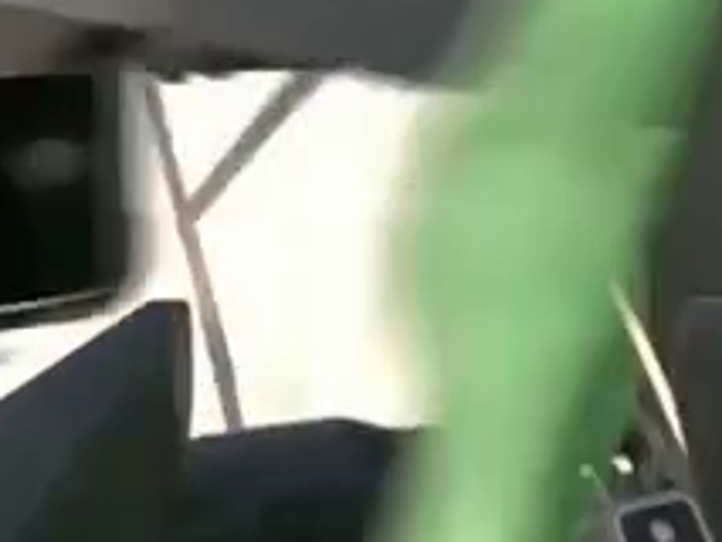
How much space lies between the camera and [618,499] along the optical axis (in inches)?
16.75

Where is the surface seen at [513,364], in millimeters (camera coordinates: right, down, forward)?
(11, 6, 79)

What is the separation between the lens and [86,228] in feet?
0.52

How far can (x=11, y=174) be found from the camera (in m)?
0.15

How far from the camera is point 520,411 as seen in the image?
81 millimetres

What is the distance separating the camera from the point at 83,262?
0.522 ft

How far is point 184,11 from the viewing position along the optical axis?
0.08 meters

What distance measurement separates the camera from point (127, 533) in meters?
0.09

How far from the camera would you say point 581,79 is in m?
0.07

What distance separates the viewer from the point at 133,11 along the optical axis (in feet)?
0.28
